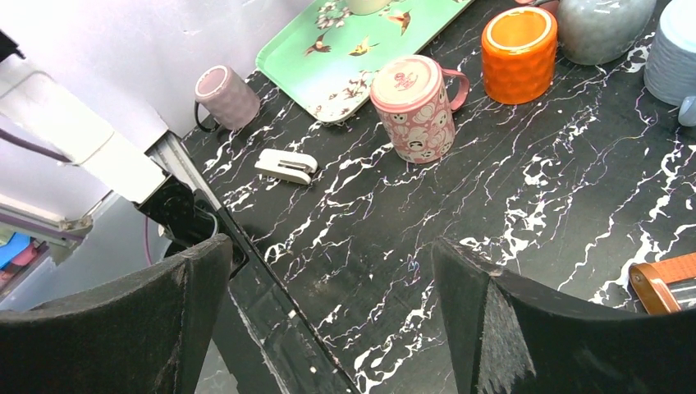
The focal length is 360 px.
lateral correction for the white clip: left
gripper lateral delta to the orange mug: right by 212 millimetres
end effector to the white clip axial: 317 millimetres
